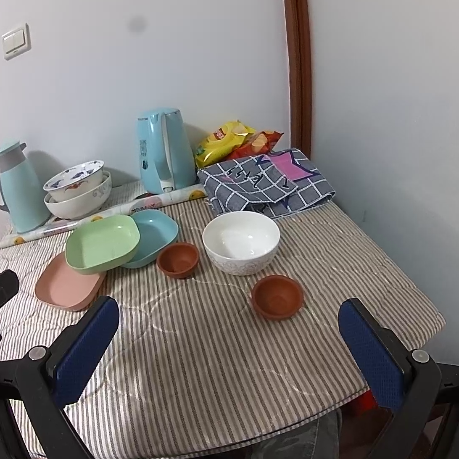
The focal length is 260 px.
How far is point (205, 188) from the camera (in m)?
0.57
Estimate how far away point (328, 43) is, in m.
0.53
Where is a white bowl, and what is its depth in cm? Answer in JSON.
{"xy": [241, 242], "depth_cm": 44.8}
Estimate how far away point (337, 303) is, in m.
0.35
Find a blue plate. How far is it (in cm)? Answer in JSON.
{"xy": [159, 231], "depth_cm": 51.3}
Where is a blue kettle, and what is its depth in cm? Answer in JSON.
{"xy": [166, 155], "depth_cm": 55.2}
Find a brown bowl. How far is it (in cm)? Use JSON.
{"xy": [276, 295], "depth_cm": 36.2}
